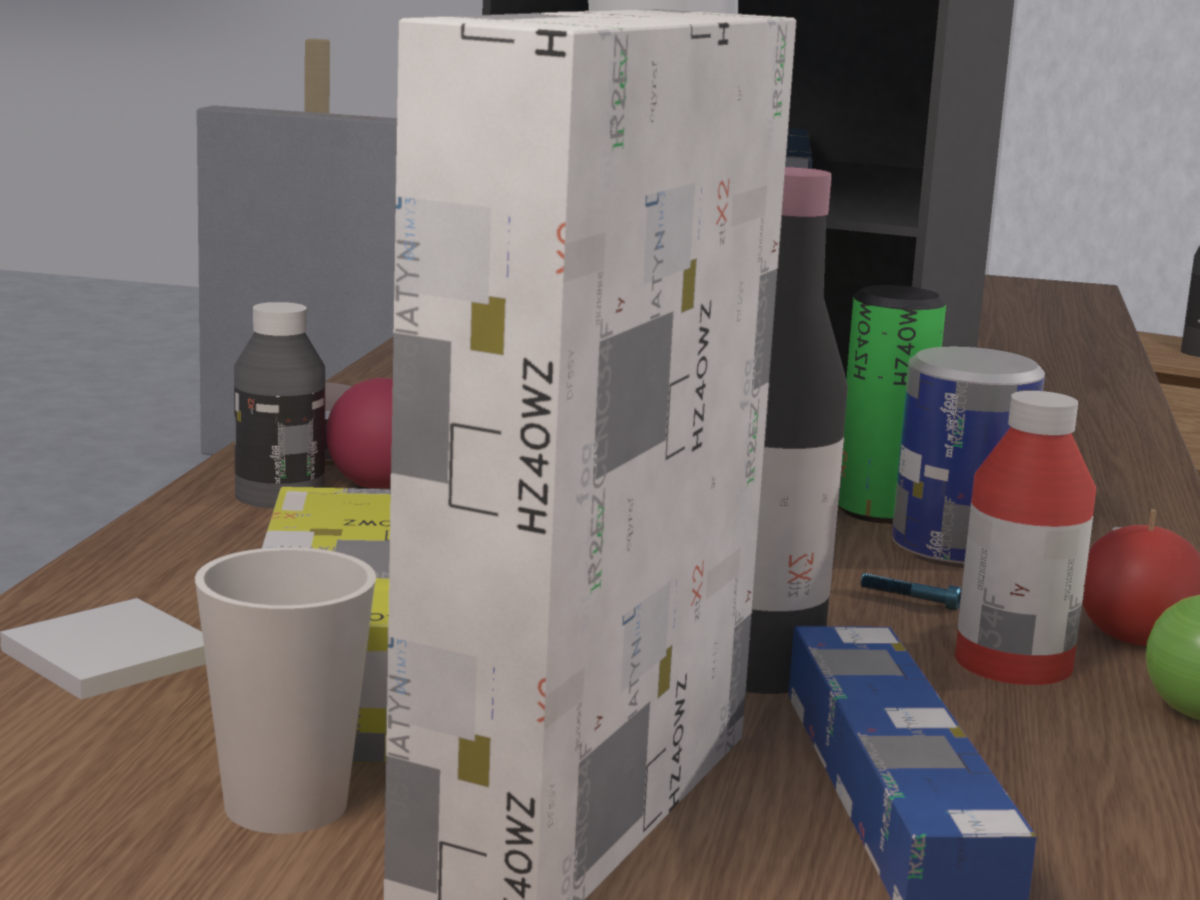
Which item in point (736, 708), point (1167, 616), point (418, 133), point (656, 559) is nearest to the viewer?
point (418, 133)

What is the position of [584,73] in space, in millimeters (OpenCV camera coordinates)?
(-5, -110, 532)

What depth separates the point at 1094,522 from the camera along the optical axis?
1.093m

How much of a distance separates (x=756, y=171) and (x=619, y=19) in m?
0.095

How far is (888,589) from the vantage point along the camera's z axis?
946 mm

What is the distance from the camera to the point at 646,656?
0.653 meters

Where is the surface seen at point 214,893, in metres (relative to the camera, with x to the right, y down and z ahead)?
(-0.134, 0.154, 0.630)

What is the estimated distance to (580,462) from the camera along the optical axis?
574 millimetres

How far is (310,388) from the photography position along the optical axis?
3.391 feet

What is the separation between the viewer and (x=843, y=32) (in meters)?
1.357

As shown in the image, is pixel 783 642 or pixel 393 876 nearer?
pixel 393 876

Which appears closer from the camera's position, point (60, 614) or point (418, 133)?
point (418, 133)

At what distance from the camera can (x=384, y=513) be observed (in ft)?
2.795

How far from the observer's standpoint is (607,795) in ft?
2.101

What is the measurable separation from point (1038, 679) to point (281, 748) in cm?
36.9

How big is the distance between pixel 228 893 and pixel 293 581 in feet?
0.411

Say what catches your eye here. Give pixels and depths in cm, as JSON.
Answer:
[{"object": "tile", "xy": [106, 647], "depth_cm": 81.2}, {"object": "can", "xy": [881, 391], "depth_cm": 104.7}]

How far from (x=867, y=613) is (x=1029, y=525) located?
0.416 ft
